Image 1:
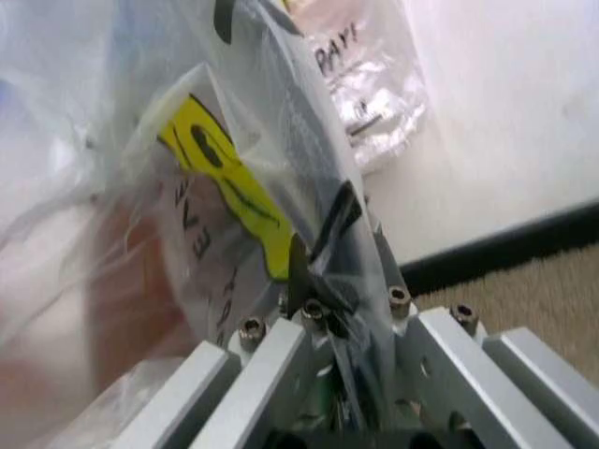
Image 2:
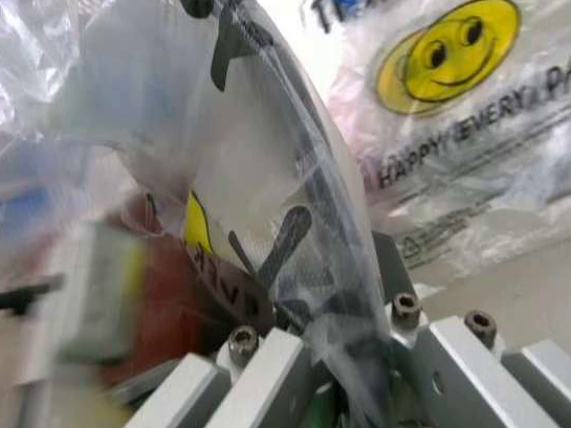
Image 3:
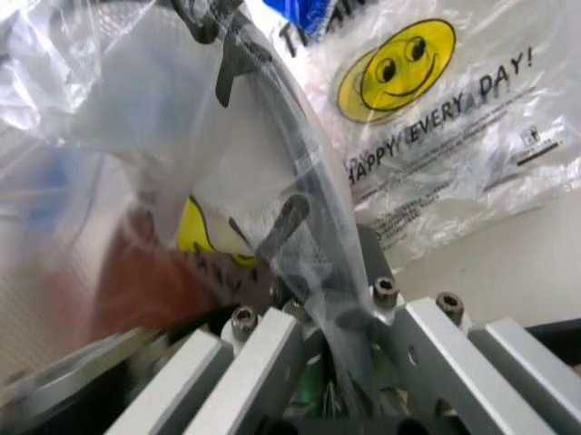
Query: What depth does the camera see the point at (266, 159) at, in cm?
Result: Approximately 9.8 cm
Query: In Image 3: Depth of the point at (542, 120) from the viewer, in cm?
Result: Approximately 30.9 cm
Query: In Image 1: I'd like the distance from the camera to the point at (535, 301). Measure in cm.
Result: Approximately 37.8 cm
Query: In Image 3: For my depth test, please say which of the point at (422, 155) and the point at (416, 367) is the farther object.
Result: The point at (422, 155)
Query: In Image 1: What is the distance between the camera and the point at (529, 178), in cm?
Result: Approximately 37.2 cm
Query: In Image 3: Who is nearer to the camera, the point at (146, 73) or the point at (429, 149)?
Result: The point at (146, 73)
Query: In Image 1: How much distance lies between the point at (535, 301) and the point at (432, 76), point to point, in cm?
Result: Approximately 24.9 cm
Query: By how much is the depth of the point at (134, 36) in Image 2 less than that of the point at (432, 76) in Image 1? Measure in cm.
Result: 23.4 cm
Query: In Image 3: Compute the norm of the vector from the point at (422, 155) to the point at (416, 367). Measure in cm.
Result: Approximately 30.1 cm
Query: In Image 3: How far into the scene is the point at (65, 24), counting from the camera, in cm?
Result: Approximately 11.9 cm
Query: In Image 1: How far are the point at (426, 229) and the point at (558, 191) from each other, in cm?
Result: Approximately 15.6 cm
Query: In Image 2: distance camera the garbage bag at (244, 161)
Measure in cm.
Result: Approximately 10.2 cm
